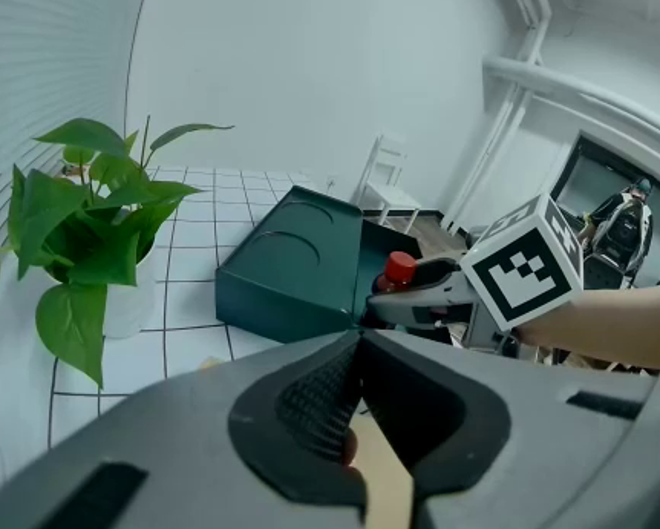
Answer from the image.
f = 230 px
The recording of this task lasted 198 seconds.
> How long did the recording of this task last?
The recording lasted 198 seconds.
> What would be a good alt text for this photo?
Grippers work near a dark green box and a leafy plant on a white tiled surface.
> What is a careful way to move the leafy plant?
Hold the pot, not the leaves.
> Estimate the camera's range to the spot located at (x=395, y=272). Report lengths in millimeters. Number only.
239
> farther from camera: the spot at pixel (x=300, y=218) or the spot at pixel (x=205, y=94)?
spot at pixel (x=205, y=94)
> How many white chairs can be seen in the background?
There is one white chair.
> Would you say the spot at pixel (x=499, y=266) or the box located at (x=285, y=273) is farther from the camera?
box located at (x=285, y=273)
